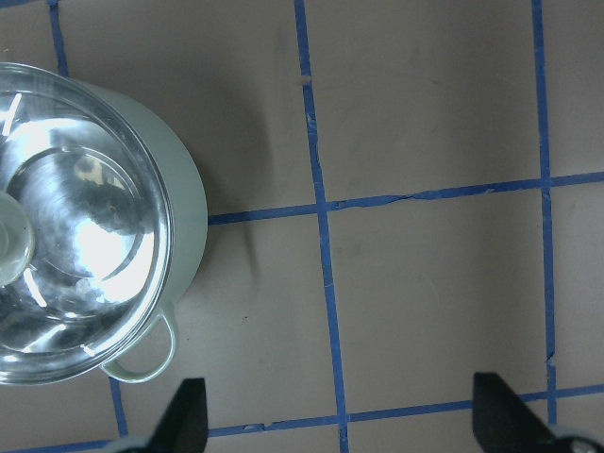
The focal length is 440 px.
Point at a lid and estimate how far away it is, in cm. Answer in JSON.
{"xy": [85, 211], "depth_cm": 41.0}
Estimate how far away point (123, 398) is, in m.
0.482
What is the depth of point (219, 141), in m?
0.446
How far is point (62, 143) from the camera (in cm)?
39.2
